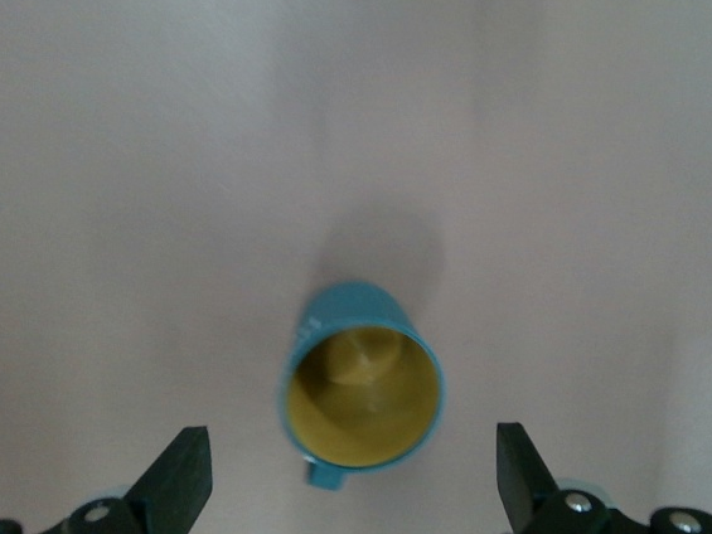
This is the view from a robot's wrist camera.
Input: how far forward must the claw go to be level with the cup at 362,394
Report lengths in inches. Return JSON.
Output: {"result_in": 5.3}
